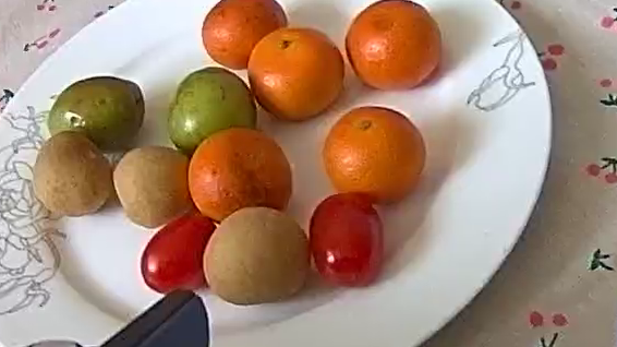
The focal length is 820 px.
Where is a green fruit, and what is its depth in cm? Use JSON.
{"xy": [106, 106], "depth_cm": 26.5}
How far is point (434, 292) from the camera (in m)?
0.212
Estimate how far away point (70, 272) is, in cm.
24.2
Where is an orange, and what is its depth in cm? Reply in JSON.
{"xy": [372, 151], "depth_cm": 23.3}
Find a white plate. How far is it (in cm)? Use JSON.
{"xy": [45, 278], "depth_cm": 23.7}
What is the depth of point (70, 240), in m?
0.252
